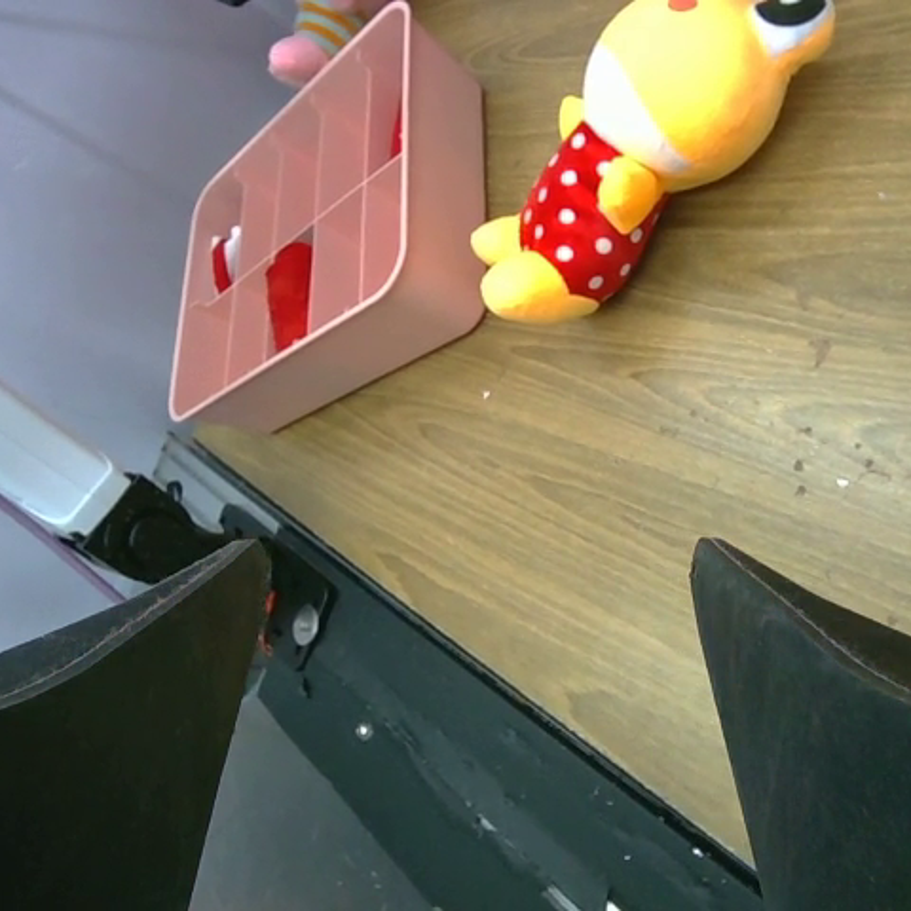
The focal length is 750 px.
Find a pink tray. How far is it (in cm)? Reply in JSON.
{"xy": [384, 217], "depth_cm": 51.1}
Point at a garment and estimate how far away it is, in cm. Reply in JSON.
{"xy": [566, 228], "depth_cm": 37.5}
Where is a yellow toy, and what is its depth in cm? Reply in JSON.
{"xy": [687, 76], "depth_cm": 32.2}
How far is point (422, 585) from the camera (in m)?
0.484
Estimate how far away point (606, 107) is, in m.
0.351
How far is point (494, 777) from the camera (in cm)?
40.9
